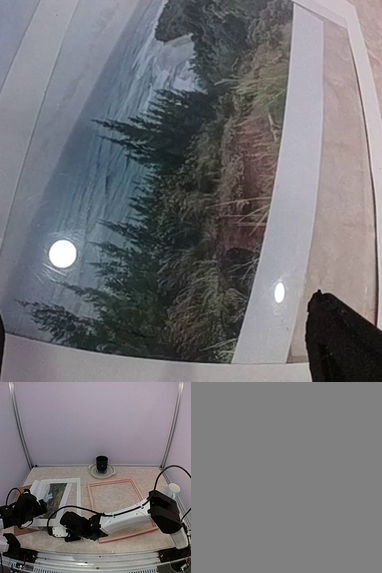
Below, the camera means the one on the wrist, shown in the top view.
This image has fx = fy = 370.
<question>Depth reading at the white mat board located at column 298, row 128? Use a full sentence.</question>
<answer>From the lens, the white mat board located at column 298, row 128 is about 10.0 inches away.</answer>
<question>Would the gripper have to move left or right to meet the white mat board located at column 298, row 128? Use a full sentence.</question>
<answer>In the photo, the white mat board located at column 298, row 128 is found to the right of the gripper.</answer>
